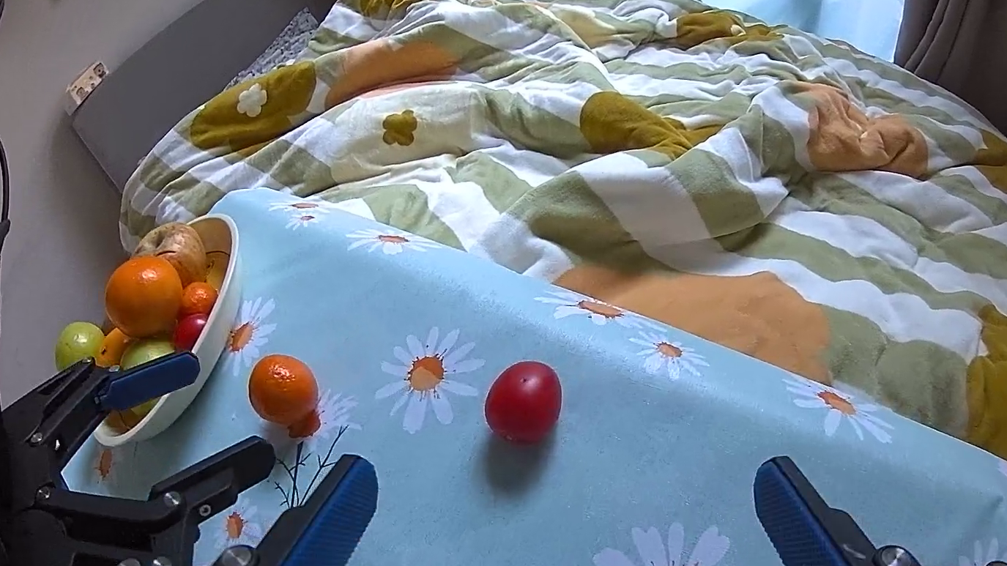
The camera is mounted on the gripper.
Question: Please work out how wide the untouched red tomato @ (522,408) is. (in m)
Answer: 0.030

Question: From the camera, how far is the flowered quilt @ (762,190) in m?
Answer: 0.458

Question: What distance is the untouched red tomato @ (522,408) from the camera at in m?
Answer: 0.172

